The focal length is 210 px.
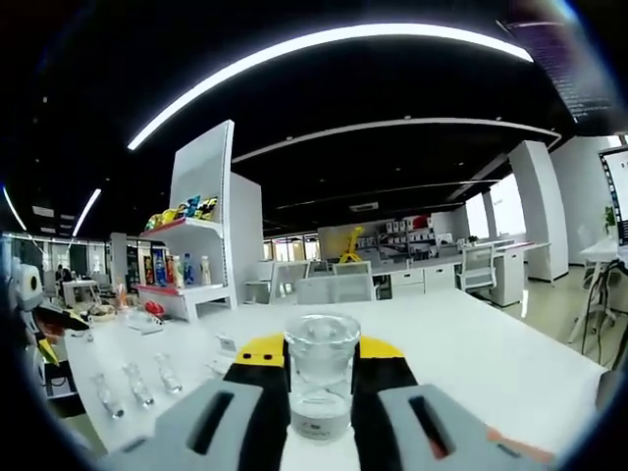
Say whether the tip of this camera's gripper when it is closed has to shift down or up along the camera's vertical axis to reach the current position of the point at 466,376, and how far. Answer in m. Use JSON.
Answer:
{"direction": "down", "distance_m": 0.229}

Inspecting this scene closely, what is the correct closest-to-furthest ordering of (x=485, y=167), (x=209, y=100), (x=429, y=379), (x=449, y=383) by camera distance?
(x=449, y=383), (x=429, y=379), (x=209, y=100), (x=485, y=167)

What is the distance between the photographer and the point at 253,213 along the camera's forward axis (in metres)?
3.67

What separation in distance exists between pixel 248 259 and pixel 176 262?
242.0 cm

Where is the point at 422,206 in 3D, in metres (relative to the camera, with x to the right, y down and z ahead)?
(2.686, -0.815, 5.111)

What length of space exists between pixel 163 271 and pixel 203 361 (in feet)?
2.70

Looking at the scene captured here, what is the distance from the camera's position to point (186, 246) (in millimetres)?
1227

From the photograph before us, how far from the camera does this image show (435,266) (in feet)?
7.16

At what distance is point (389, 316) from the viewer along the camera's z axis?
2.599 ft

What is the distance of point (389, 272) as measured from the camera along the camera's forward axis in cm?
234.6

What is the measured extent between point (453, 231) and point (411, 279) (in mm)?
3715

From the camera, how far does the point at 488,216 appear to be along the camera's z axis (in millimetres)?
4180

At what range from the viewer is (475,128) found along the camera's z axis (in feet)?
7.80

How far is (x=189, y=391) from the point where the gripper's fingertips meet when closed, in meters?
0.46

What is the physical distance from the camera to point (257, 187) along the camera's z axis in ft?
12.75

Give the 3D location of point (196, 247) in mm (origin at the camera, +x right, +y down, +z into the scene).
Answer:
(-849, 74, 1208)

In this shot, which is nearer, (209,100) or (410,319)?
(410,319)

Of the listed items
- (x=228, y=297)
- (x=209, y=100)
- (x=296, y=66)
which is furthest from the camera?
(x=209, y=100)

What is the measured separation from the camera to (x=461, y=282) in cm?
206.2

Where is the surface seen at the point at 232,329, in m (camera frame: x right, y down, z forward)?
(-0.391, 0.399, 0.767)

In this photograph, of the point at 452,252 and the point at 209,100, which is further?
the point at 452,252

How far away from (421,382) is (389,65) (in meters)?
2.55

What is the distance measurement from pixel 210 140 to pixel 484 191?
6.08 m

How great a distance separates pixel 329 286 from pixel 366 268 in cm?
114.5

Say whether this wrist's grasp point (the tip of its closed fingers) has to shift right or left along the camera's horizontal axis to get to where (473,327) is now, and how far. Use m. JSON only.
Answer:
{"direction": "right", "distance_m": 0.459}

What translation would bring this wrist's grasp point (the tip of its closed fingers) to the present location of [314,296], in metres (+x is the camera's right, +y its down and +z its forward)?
(-0.064, 0.317, 1.119)

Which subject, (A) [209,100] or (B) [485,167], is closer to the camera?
(A) [209,100]
